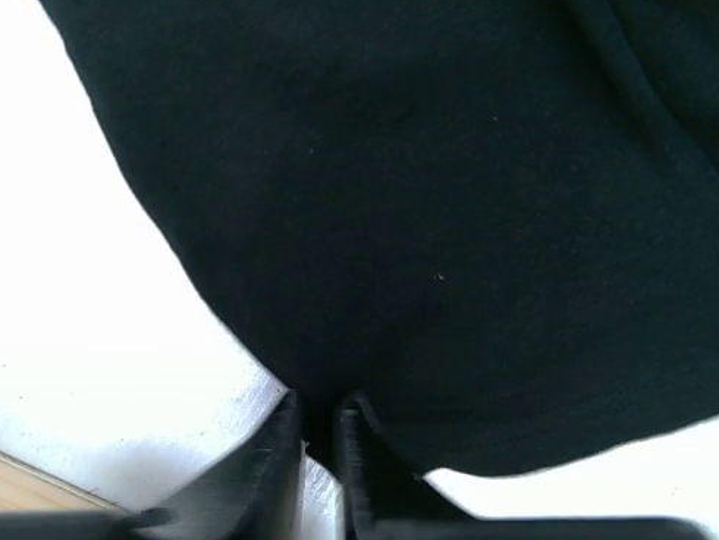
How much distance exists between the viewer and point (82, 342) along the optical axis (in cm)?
14.1

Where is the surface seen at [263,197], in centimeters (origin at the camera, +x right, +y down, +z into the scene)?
(-2.3, -1.7, 13.6)

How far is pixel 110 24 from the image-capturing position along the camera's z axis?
127 millimetres

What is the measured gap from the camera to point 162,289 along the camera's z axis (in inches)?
5.51

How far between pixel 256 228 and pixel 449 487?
8.9 centimetres

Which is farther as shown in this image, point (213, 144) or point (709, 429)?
point (709, 429)

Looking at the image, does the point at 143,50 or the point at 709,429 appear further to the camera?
the point at 709,429

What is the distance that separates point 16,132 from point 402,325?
0.101 metres

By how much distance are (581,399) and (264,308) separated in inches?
3.40

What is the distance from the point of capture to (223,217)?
0.137 metres

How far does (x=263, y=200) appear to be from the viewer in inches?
5.37

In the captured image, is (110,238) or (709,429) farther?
(709,429)

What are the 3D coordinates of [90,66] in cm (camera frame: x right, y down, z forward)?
(-6.0, -4.5, 12.9)

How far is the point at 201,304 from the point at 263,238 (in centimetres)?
2.3

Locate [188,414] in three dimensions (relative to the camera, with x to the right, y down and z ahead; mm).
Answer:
(-44, 38, 146)

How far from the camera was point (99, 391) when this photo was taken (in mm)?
143

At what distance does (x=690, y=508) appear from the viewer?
0.543 feet

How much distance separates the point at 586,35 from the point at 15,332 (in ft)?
0.510

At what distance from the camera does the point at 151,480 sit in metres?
0.149

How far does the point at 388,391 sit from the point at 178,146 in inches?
3.08

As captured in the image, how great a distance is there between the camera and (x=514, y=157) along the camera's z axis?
142 millimetres
